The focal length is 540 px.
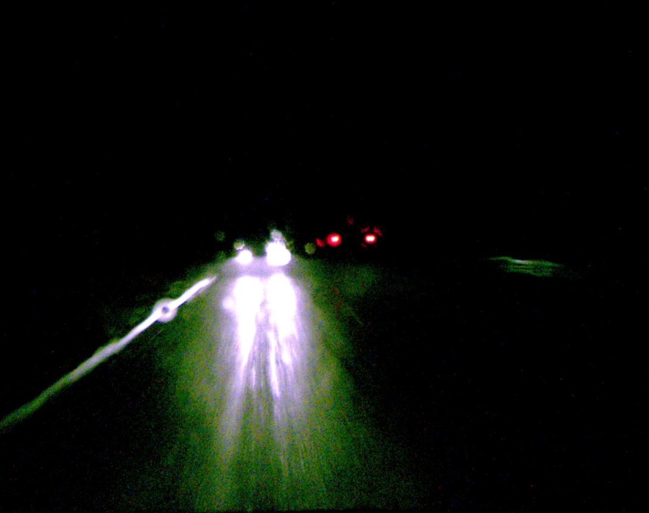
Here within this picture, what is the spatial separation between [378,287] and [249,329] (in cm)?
721

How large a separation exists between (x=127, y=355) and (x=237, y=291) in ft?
29.9

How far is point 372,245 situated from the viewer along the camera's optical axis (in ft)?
75.8

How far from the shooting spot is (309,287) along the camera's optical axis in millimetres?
16745

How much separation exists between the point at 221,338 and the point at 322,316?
8.10 ft

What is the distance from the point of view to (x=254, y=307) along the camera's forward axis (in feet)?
40.9

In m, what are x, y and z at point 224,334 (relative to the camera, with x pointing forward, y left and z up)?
(9.35, 1.72, -1.35)

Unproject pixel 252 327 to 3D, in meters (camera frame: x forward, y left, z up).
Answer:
(9.82, 1.30, -1.29)

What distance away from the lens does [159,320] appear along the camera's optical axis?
35.0ft

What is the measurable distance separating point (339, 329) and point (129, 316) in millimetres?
4034

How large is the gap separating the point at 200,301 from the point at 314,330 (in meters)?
5.69

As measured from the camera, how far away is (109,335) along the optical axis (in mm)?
7908

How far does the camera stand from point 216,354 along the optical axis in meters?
7.77

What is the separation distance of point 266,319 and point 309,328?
1.45 metres

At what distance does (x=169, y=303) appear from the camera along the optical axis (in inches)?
501

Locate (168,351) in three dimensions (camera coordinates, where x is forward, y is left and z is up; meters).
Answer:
(7.90, 2.30, -1.42)

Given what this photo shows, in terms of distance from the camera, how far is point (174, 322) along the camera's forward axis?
35.2ft

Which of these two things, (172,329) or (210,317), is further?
(210,317)

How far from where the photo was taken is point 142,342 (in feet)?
28.4
